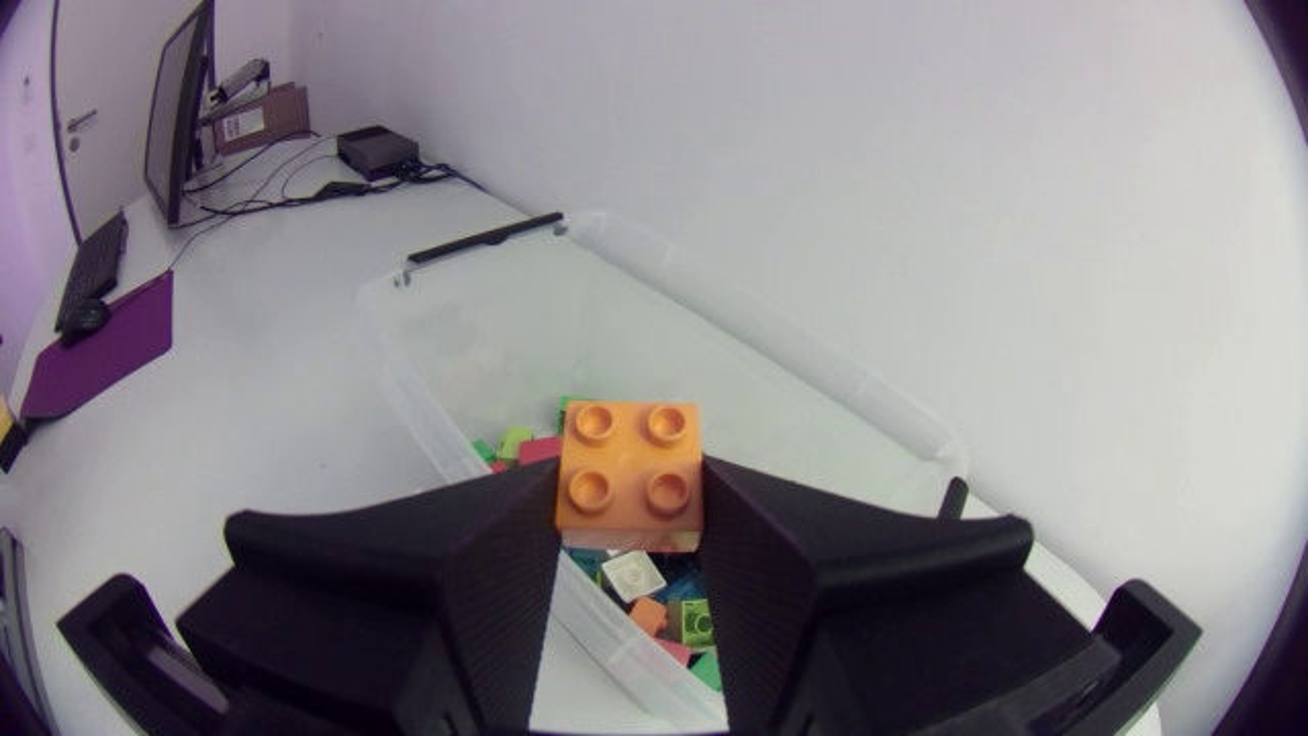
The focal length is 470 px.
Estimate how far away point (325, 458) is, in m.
0.313
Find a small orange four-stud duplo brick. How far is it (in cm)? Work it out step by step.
Location: (632, 475)
Endpoints: (629, 401), (629, 550)
Apparent size = 550 − 401 = 149 px
Physical size ≈ 3.3 cm
Depth = focal length × physical size ÷ apparent size = 470 × 3.3 ÷ 149 = 10.4 cm
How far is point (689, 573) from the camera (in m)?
0.276
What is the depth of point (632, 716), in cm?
21.5
